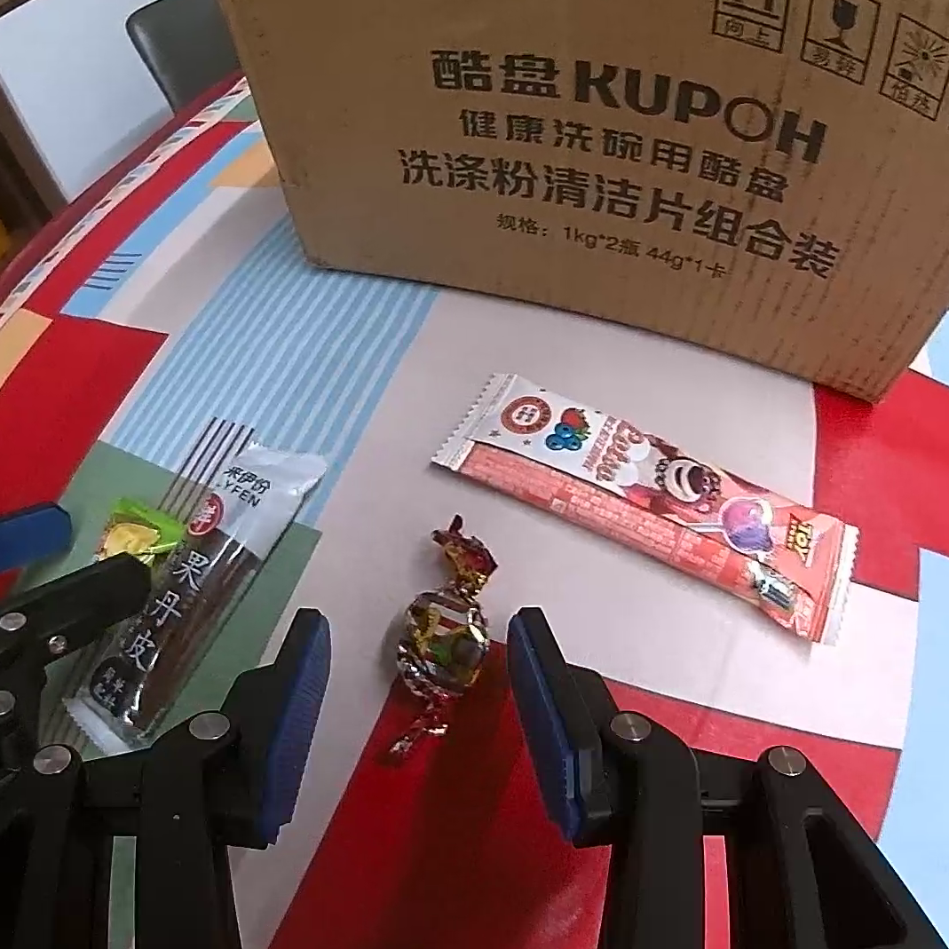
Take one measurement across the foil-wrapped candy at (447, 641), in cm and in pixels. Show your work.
Physical size ~ 2.0 cm
Edges: (403, 630), (487, 652)
Size in the image = sqrt((487 - 403)**2 + (652 - 630)**2) = 87 px
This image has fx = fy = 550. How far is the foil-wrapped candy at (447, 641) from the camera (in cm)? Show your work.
Depth = focal length * physical size / size in the image = 550 * 2.0 / 87 = 12.6 cm
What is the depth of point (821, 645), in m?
0.12
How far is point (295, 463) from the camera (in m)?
0.17
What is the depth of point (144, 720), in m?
0.12
